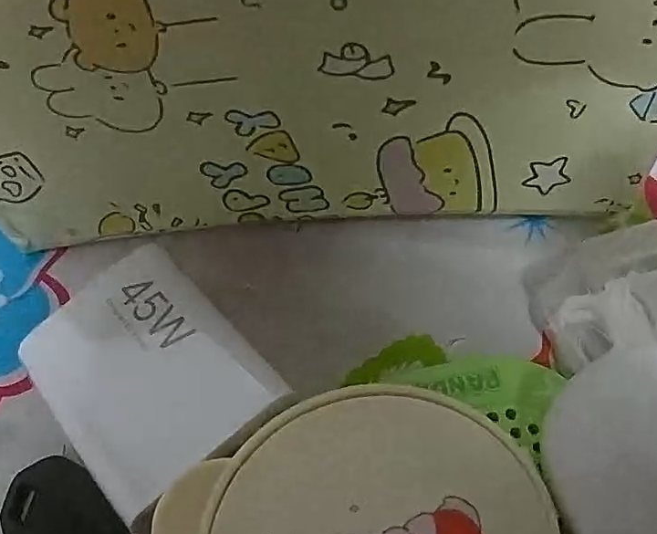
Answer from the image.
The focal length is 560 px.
- dist the spot at (275, 335) to the pale green cartoon-print storage box seen at (309, 70) in cm?
- around 7.0 centimeters
- How long would a straight line from the black key seen at (54, 513) to the spot at (105, 187) be in cm?
- around 8.6 centimeters
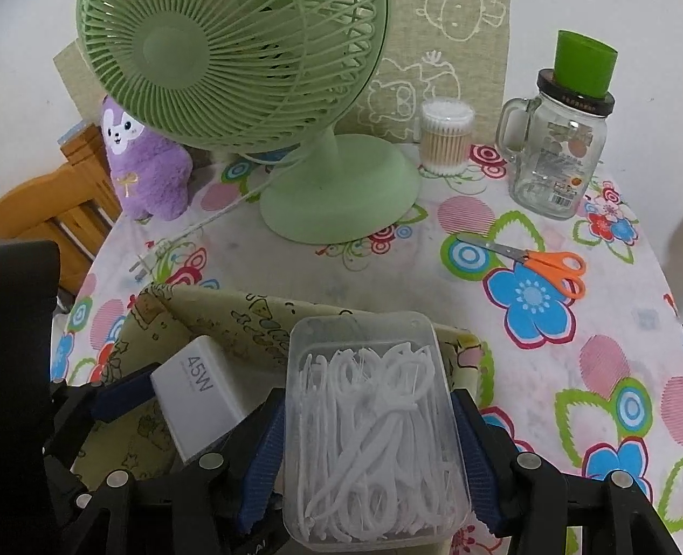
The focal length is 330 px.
- dist the green desk fan seen at (335, 196) to the flowered tablecloth seen at (561, 374) in cm?
- around 25.6 centimeters
- How long would a straight line from the cotton-swab tub seen at (445, 137) to the purple plush toy seen at (149, 170) be in cm?
- around 33.6 centimeters
